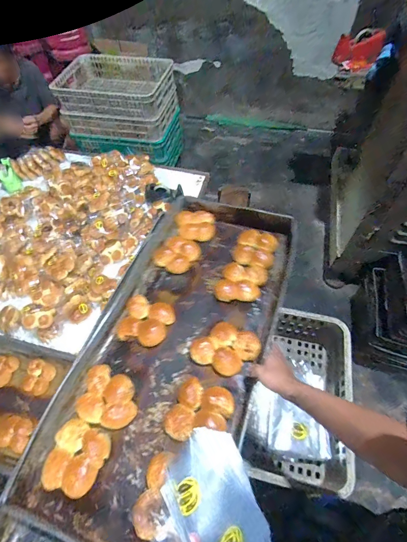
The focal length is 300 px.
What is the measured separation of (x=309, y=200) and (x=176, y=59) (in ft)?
4.948

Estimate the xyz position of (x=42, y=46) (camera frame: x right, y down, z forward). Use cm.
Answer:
(-106.2, -149.0, 197.8)

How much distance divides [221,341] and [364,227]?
101.6cm

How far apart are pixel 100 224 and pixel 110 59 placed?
1.144 m

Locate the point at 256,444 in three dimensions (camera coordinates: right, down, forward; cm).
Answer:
(14.0, 45.7, 78.7)

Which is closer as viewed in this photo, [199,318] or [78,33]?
[199,318]

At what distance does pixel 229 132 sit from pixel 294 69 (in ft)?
2.062

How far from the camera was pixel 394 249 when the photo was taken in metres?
1.283

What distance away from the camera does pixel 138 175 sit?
1.676 metres

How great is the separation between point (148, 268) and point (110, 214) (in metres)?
0.751

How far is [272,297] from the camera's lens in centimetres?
74.8

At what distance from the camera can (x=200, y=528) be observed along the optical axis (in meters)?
0.440

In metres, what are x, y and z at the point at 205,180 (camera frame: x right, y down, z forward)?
(0.014, -0.542, 1.784)

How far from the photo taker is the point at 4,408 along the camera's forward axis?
1.094 m

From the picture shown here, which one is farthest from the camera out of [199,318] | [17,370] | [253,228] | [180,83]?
[180,83]

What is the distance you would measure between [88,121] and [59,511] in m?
1.813

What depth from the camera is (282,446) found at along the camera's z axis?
0.760 m

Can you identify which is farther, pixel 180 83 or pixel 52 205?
pixel 180 83

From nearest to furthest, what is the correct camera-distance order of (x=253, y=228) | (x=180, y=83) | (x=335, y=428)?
(x=335, y=428) < (x=253, y=228) < (x=180, y=83)

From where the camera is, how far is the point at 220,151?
89.35 inches

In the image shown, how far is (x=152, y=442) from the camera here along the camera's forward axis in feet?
1.977

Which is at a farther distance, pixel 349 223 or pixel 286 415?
pixel 349 223

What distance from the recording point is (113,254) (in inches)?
56.06
